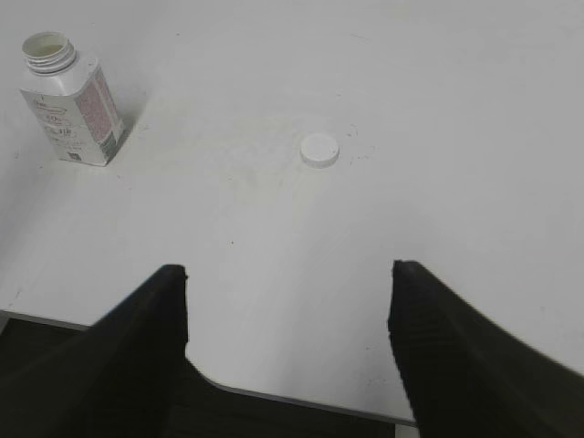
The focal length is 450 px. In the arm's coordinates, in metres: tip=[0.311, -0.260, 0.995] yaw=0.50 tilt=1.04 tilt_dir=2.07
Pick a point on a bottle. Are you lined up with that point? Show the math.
Bottle: at (66, 91)
Spot straight below the gripper: (284, 432)
Gap right in the picture ≈ -0.179 m
Gap up in the picture ≈ 0.245 m
Picture right, in the arm's axes = (cos(yaw), sin(yaw)) = (cos(0.50), sin(0.50)) = (0.878, 0.479)
Picture up, in the arm's axes = (-sin(yaw), cos(yaw)) = (-0.479, 0.878)
Move = gap right × picture right + gap up × picture up = -0.179 × (0.878, 0.479) + 0.245 × (-0.479, 0.878) = (-0.275, 0.129) m
Target = tip + move = (0.311, -0.260) + (-0.275, 0.129) = (0.036, -0.131) m
Length of the move = √((-0.275)² + 0.129²) = 0.304 m
Lined up (within 0.02 m)? 0.304 ≥ 0.02, so no
